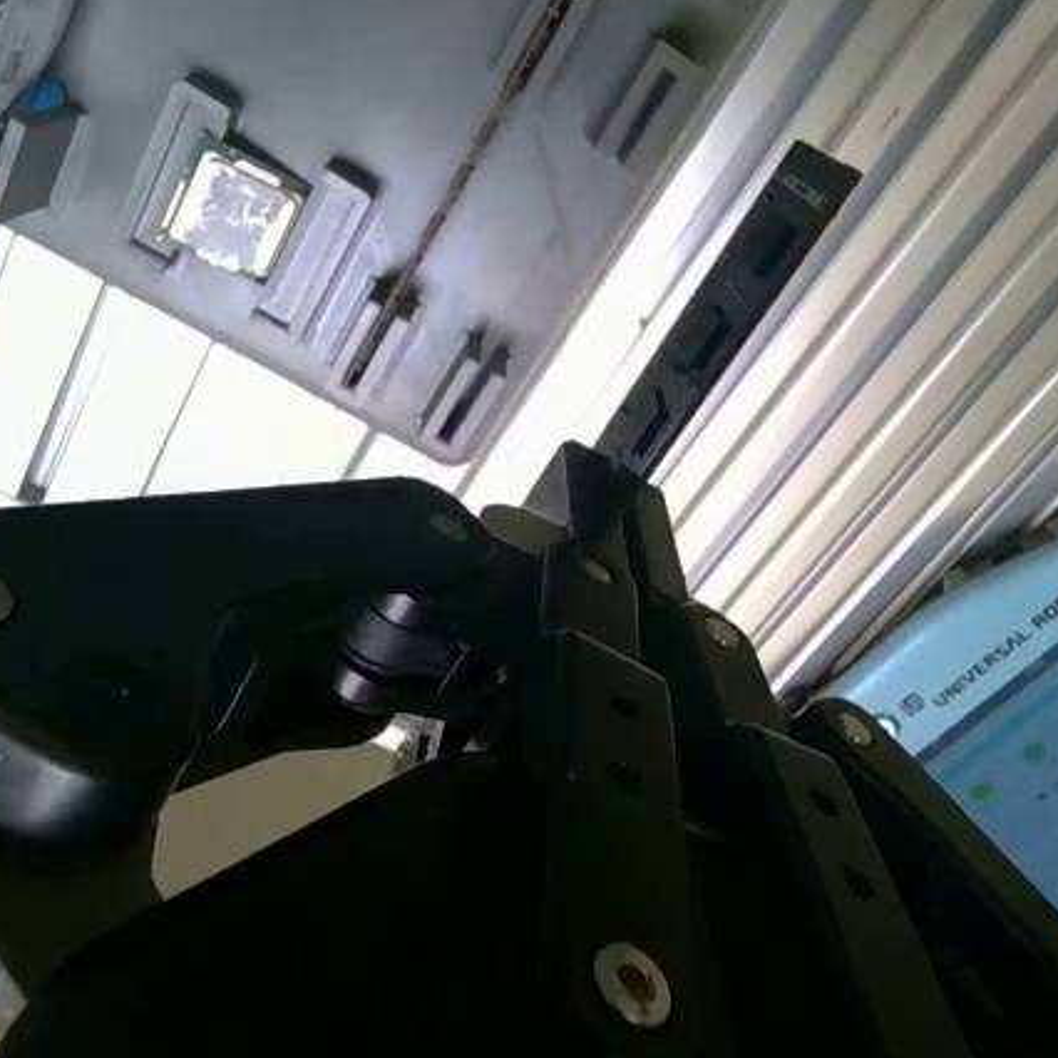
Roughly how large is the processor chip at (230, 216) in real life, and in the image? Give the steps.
Real size ≈ 3.5 cm
Opposite edges: (208, 264), (255, 163)
Size in pixels = √((255 - 208)² + (264 - 163)²) = 111 px
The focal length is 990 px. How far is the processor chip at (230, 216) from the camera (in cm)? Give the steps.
Distance = focal length × real size / size in pixels = 990 × 3.5 / 111 = 31.2 cm
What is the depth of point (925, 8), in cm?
29.9
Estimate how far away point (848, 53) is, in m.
0.304
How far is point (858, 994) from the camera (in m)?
0.068
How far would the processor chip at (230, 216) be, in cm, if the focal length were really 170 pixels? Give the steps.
Distance = focal length × real size / size in pixels = 170 × 3.5 / 111 = 5.4 cm
